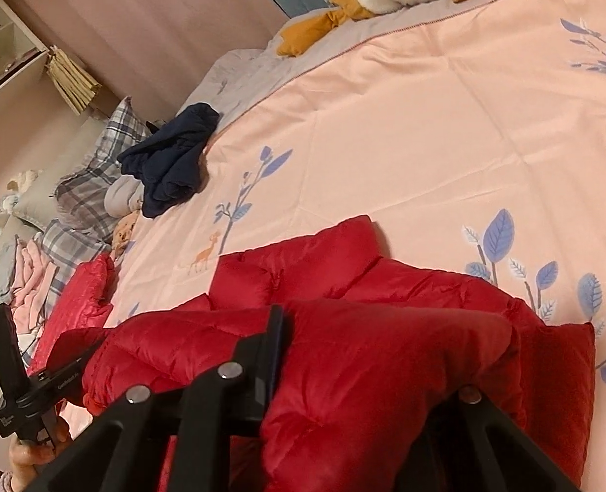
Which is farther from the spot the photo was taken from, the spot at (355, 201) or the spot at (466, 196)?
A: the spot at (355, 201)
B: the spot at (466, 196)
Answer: A: the spot at (355, 201)
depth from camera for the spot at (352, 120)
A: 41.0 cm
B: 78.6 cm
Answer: A: 41.0 cm
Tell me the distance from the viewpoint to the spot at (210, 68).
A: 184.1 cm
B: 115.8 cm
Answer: B: 115.8 cm
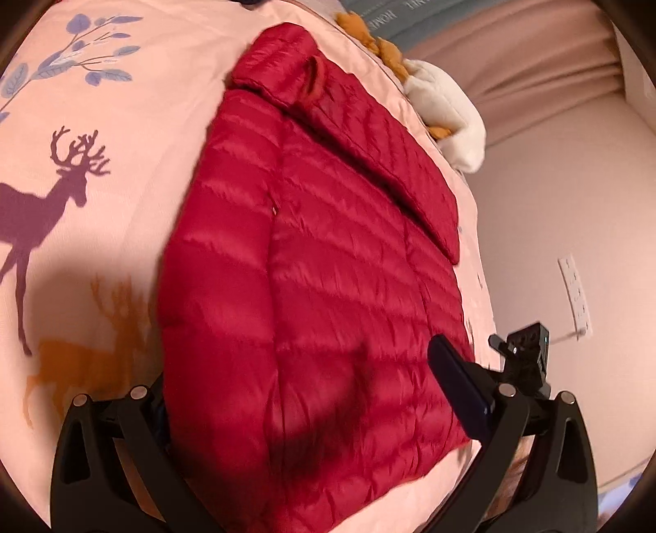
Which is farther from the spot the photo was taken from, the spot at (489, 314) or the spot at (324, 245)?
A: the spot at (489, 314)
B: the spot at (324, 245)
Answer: A: the spot at (489, 314)
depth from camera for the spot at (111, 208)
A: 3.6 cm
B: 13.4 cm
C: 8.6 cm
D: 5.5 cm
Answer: C: 8.6 cm
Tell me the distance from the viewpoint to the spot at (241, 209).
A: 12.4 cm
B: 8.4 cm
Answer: A: 12.4 cm
